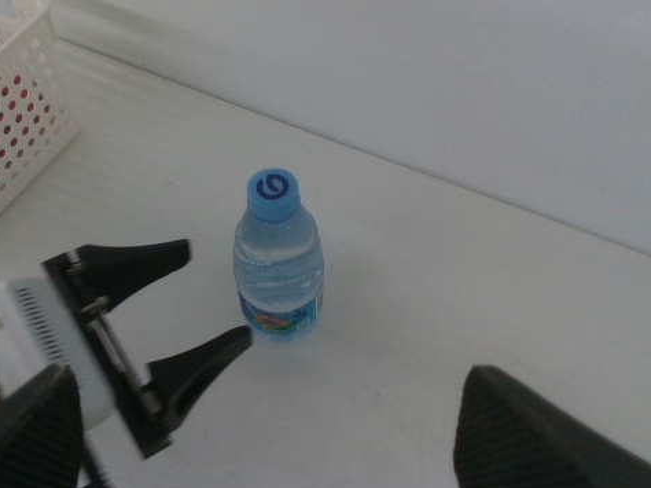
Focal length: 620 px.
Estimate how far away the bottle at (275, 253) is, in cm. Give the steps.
True size ≈ 6.0 cm
Endpoints: (232, 256), (321, 250)
Size in pixels = √((321 − 232)² + (256 − 250)²) = 89 px
Distance from the camera = focal length × true size ÷ size in pixels = 620 × 6.0 ÷ 89 = 41.8 cm
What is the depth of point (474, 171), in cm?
54.8
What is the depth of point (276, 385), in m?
0.480
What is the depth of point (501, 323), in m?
0.490
